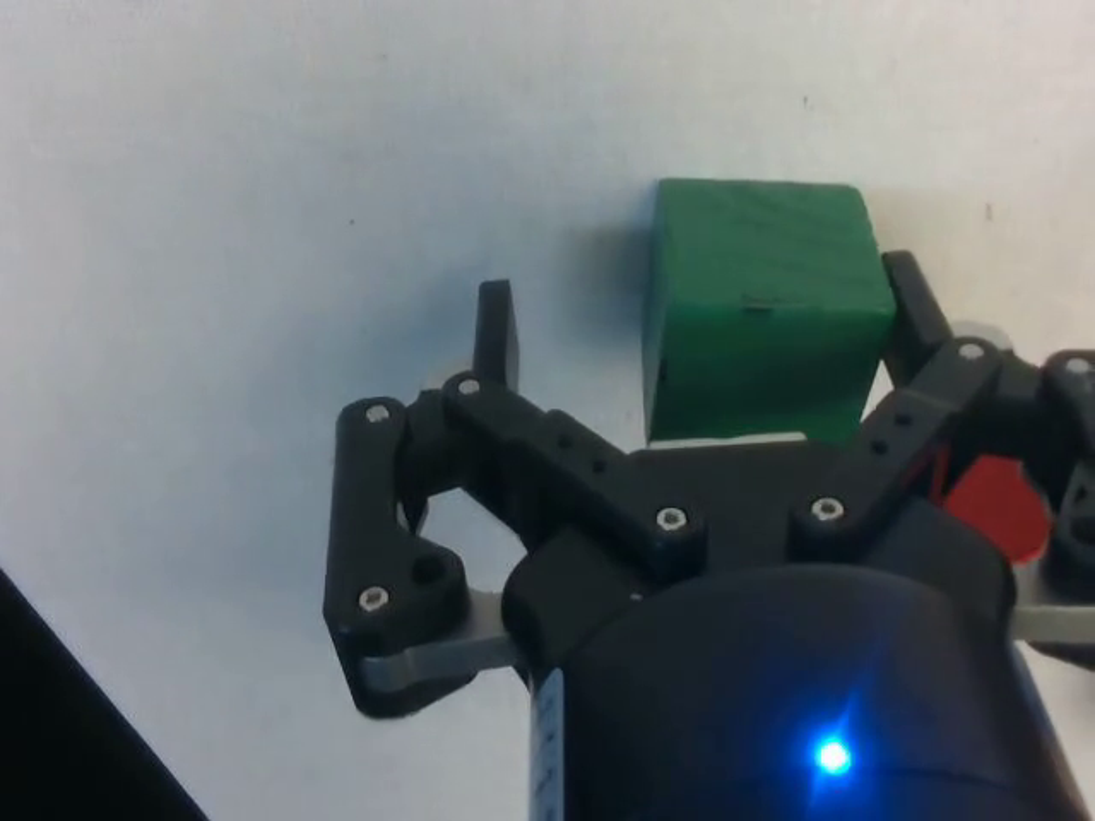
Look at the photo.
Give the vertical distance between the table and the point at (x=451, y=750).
0.0 centimetres

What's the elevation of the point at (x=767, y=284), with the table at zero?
4.5 centimetres

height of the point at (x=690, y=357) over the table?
5.4 centimetres

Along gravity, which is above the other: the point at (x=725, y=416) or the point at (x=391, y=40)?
the point at (x=725, y=416)

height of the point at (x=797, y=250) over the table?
3.2 centimetres

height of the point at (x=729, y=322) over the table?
5.4 centimetres

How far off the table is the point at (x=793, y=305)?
5.2 centimetres

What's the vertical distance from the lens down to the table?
22.3 centimetres

